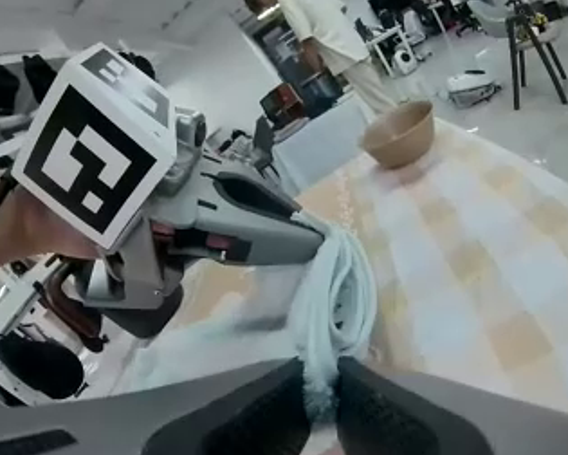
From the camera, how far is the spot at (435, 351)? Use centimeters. 14.7 cm
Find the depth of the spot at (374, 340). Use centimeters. 18.5 cm
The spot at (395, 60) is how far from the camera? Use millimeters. 3898 mm
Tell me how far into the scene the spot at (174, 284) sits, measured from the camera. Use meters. 0.197 m
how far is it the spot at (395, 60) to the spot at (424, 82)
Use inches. 49.1 in
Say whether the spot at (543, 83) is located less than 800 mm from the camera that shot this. No
